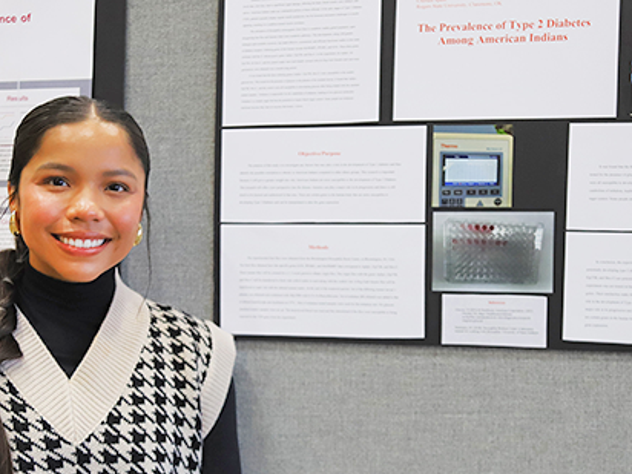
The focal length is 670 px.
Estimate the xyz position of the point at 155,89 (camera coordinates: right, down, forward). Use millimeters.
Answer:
(-270, -248, 1117)

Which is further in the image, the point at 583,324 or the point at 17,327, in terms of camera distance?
the point at 583,324

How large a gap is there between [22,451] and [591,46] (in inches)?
38.8

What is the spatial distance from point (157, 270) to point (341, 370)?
1.13ft

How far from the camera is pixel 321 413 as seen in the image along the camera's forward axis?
1.09 meters

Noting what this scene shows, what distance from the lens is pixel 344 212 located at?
108 centimetres

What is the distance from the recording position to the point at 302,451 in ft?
3.58

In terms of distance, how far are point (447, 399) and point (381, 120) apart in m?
0.46

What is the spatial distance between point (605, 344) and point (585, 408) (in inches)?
4.1

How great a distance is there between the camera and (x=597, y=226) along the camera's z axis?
1048 mm

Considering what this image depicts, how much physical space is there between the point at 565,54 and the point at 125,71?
71 cm

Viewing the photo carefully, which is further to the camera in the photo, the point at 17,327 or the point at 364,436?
the point at 364,436

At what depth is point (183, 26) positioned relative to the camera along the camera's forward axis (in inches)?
43.9

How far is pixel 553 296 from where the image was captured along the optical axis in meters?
1.06

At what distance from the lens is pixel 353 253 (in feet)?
3.55

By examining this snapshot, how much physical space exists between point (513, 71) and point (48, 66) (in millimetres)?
759

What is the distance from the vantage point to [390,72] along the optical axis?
3.54 ft

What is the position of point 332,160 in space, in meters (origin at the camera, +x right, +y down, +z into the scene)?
(0.03, -0.12, 1.08)

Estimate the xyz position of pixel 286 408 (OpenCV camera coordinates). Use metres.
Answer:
(-0.05, 0.28, 1.10)

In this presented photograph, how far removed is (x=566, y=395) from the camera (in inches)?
41.9

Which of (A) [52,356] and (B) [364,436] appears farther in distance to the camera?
(B) [364,436]
